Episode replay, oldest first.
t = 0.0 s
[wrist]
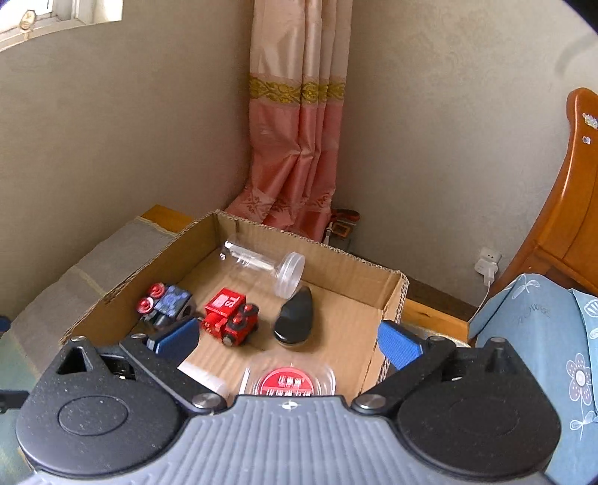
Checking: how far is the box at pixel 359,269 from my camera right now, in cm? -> 30.7 cm.
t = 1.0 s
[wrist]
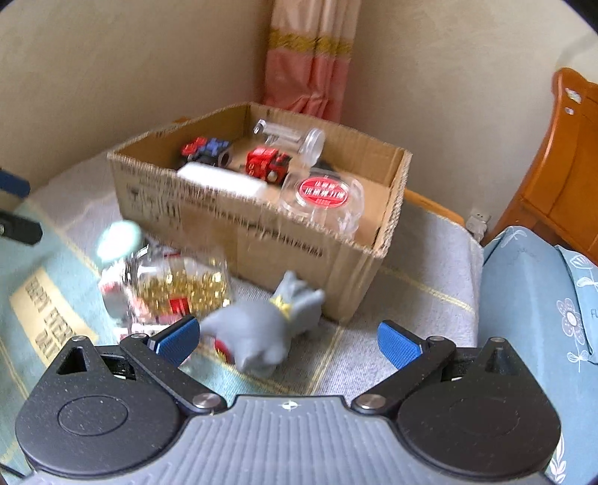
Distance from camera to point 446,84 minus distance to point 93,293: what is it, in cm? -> 51.0 cm.
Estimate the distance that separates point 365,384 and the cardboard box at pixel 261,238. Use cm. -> 12.8 cm.
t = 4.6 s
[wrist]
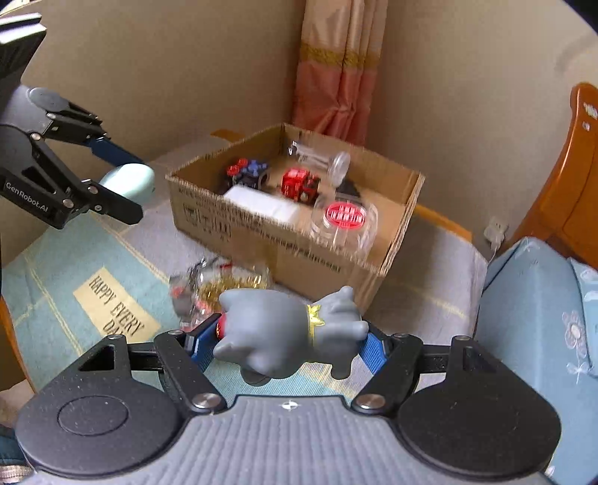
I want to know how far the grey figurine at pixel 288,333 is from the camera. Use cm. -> 11.3 cm.
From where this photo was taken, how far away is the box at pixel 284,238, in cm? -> 24.6 cm.
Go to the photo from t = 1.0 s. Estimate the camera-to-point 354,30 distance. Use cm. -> 60.0 cm.
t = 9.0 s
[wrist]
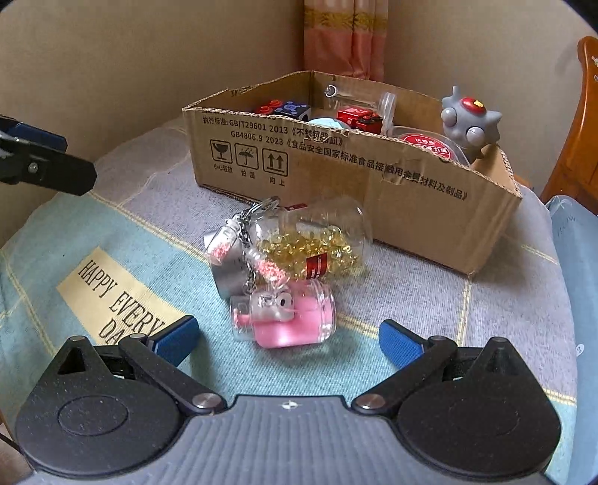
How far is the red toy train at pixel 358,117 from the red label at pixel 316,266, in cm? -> 21.4 cm.
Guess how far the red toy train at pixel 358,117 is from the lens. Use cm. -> 27.3 cm.
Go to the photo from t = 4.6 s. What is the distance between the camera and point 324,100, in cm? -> 73.8 cm.
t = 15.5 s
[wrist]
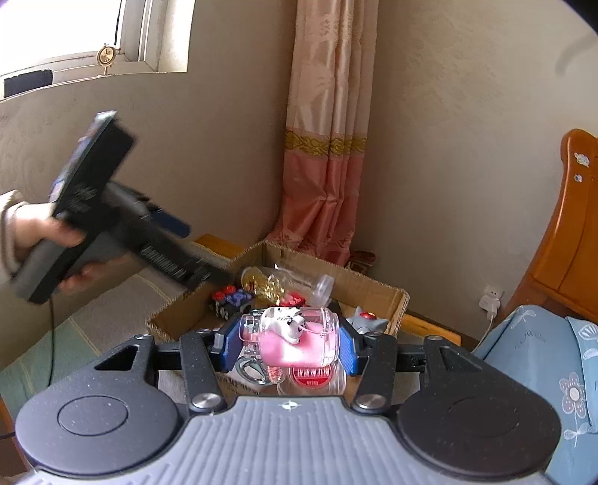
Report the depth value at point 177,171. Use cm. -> 54.3 cm.
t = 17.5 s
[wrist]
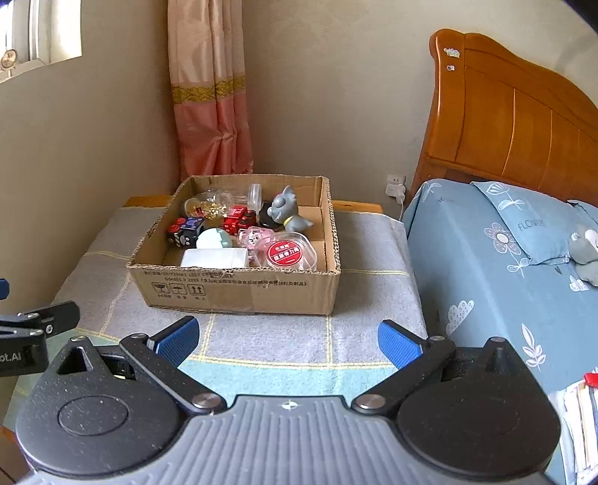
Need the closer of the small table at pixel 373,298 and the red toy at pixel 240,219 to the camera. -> The small table.
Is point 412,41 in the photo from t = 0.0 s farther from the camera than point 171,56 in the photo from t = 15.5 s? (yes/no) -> Yes.
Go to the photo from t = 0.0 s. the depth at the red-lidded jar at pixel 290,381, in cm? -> 20.4 cm.
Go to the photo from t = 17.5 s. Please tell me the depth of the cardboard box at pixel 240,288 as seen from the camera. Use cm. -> 31.1 cm.
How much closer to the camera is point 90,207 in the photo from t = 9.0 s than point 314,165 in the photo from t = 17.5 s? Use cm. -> 93.3 cm.
